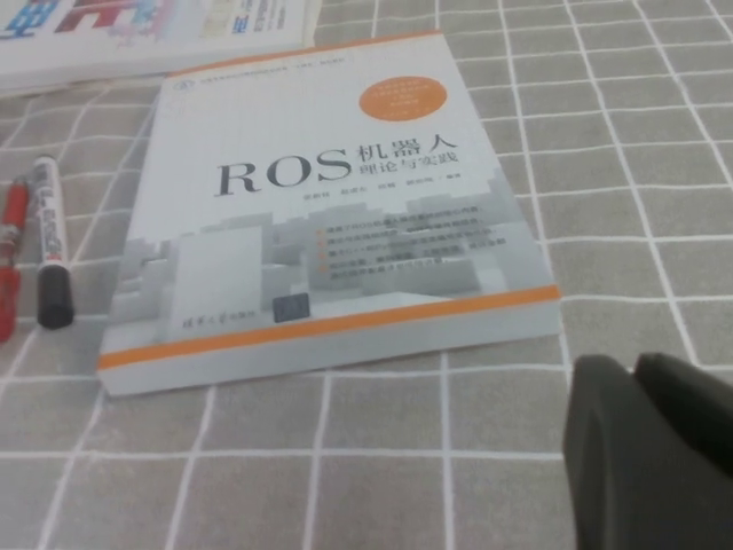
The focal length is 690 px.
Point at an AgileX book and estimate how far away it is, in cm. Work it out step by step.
Position in the image: (326, 220)
Edges: (127, 236), (505, 181)
Size in pixels = √((505 − 127)² + (236 − 181)²) = 382 px
Real size ≈ 18.4 cm
Distance = focal length × real size ÷ size in pixels = 690 × 18.4 ÷ 382 = 33.2 cm
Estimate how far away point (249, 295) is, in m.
0.295
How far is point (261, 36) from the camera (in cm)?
49.9
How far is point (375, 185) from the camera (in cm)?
34.2
